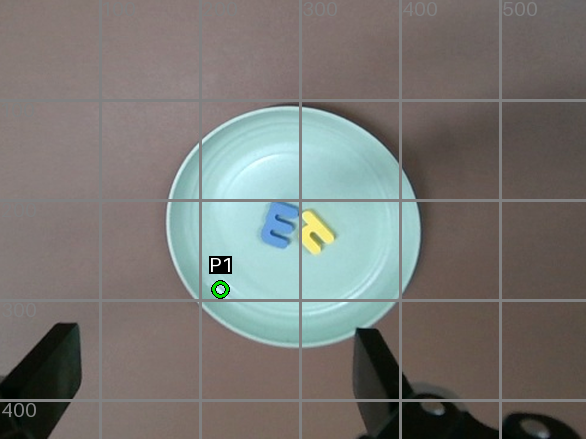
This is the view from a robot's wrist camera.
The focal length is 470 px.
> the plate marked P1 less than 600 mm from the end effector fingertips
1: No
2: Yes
2
